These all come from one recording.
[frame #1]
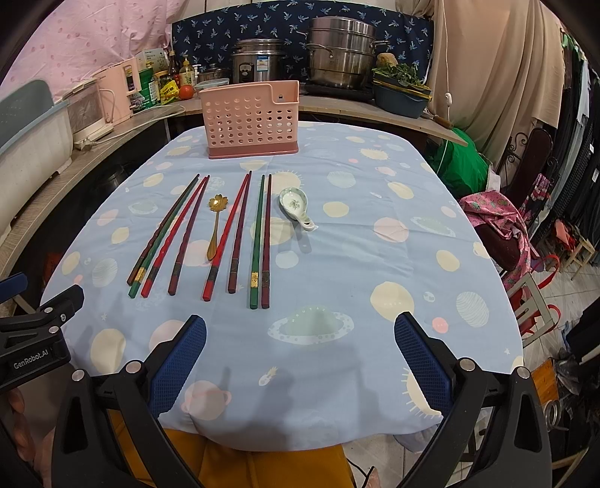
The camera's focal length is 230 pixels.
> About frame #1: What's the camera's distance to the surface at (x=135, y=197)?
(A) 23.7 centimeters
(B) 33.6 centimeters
B
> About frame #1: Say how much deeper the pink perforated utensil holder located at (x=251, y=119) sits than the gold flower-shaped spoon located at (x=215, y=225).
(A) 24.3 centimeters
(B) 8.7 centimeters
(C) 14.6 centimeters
B
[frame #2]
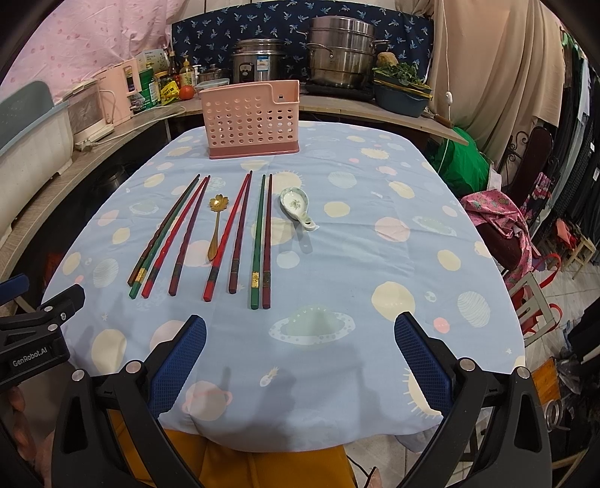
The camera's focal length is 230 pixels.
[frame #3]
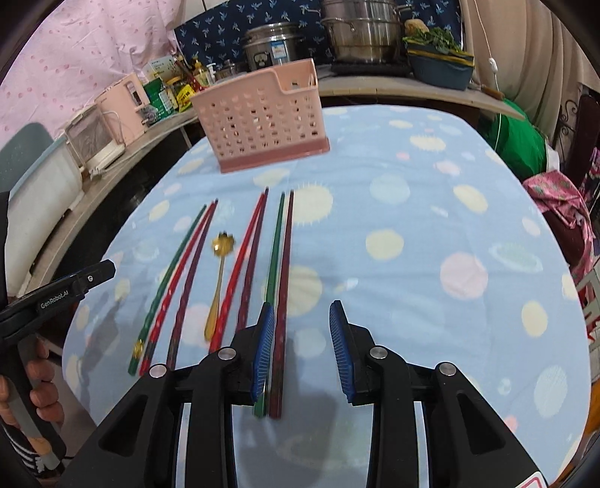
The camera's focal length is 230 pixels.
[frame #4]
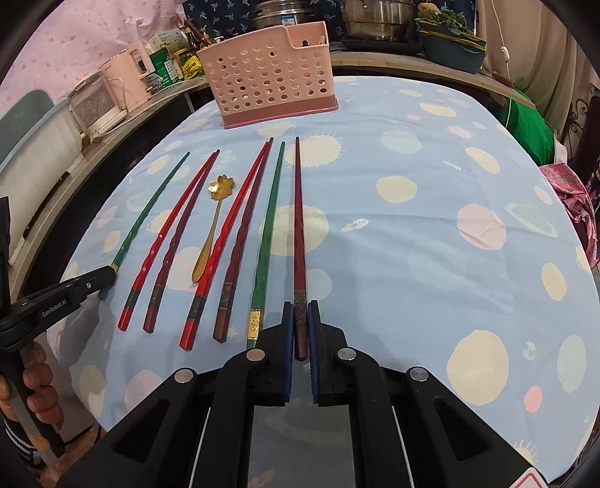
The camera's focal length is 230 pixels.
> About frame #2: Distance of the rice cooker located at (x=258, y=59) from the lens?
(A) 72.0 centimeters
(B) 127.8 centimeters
A
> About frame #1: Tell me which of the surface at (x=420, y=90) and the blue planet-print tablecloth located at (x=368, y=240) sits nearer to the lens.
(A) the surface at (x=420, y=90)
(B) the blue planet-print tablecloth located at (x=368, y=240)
B
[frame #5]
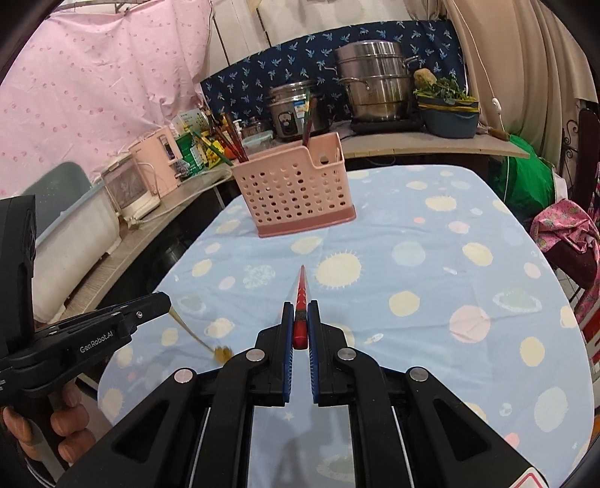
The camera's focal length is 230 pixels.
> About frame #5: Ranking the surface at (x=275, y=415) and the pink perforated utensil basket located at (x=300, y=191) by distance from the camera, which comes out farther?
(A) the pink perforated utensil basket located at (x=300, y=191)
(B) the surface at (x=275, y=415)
A
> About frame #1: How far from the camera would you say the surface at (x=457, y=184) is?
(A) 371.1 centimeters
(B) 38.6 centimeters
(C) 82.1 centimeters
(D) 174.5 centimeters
C
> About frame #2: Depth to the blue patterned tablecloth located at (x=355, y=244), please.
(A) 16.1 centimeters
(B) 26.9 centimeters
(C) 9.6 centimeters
B
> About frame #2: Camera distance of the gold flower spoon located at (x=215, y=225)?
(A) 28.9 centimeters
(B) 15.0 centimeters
A
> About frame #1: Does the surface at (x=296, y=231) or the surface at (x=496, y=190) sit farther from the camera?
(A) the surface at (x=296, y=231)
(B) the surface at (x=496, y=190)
B
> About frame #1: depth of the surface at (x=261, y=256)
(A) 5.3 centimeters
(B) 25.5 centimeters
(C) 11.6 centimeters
B
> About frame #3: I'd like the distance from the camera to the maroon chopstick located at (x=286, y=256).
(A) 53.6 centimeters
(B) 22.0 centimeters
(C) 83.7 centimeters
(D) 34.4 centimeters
B
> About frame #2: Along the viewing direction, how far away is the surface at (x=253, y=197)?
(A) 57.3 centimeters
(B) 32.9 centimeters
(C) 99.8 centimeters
B
